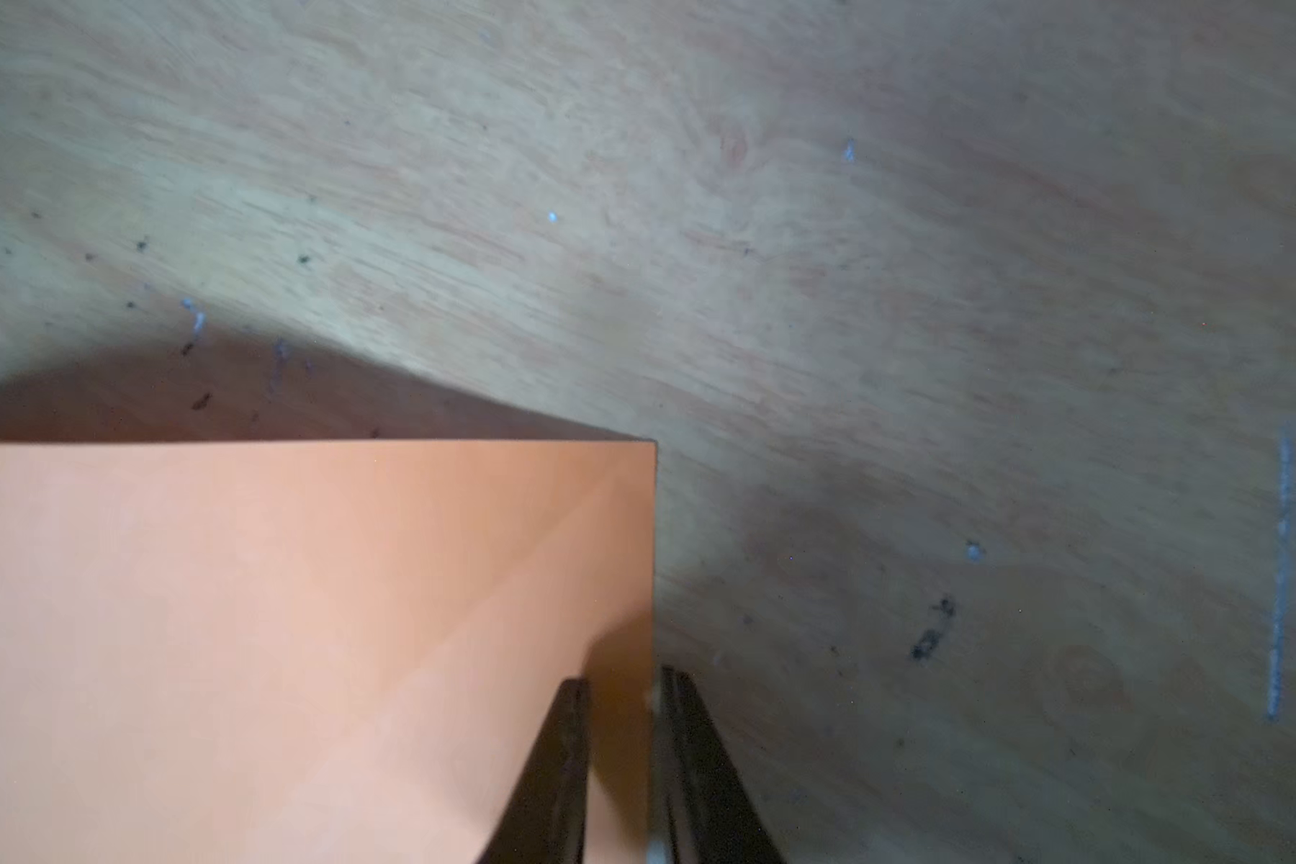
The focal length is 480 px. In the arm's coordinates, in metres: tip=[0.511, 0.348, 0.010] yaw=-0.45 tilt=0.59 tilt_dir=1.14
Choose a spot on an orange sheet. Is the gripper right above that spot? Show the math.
Orange sheet: at (250, 635)
Going straight down, the gripper lands at: (616, 703)
Gap right in the image: about -0.072 m
Gap up in the image: about 0.012 m
Image right, in the arm's axes = (cos(yaw), sin(yaw)) = (cos(-0.45), sin(-0.45)) = (0.900, -0.435)
Image up, in the arm's axes = (-sin(yaw), cos(yaw)) = (0.435, 0.900)
Move = gap right * image right + gap up * image up = -0.072 * (0.900, -0.435) + 0.012 * (0.435, 0.900) = (-0.060, 0.042) m
New position = tip + move = (0.511, 0.348) + (-0.060, 0.042) = (0.451, 0.390) m
Distance to move = sqrt((-0.060)^2 + 0.042^2) = 0.073 m
Lined up (within 0.02 m)? 0.073 >= 0.02, so no
